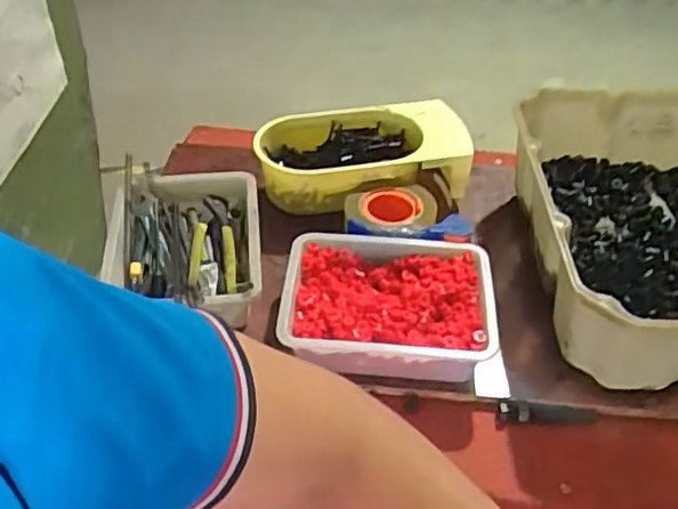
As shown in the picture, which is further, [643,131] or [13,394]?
[643,131]

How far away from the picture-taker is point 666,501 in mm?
682

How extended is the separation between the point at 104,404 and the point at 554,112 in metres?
0.861

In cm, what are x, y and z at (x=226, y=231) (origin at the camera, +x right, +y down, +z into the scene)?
(-14.1, -2.9, 86.5)

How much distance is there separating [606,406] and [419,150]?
0.395 metres

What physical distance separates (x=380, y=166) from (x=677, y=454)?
479 millimetres

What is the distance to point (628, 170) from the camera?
1.004 m

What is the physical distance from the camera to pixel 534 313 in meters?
0.885

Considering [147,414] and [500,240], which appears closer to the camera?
[147,414]

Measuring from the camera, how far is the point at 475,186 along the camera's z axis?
1.029m

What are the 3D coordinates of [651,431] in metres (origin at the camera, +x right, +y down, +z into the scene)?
(0.334, 0.190, 0.737)

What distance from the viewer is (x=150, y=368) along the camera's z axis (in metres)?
0.230

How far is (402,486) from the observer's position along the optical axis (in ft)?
1.021

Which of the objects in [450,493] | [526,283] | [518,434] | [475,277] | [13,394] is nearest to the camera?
[13,394]

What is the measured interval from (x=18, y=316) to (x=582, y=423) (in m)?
0.669

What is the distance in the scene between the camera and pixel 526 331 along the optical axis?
2.912 ft

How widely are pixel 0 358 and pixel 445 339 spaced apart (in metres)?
0.594

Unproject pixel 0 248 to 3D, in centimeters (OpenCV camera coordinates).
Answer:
(-10.2, -0.2, 20.7)

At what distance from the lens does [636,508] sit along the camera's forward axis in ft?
2.237

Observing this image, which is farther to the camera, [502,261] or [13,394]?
[502,261]

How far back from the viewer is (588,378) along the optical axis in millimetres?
780

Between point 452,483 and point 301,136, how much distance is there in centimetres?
73.9

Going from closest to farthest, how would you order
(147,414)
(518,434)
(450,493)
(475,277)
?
(147,414) → (450,493) → (518,434) → (475,277)
